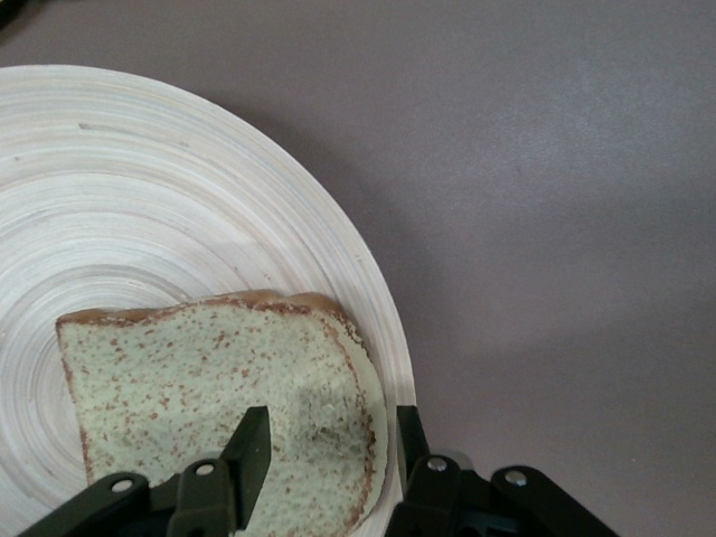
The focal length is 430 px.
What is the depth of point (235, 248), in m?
0.190
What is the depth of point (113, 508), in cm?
9.8
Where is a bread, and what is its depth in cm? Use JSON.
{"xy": [162, 380], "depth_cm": 16.9}
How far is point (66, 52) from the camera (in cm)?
21.4
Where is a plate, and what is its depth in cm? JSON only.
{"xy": [145, 198], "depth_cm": 19.0}
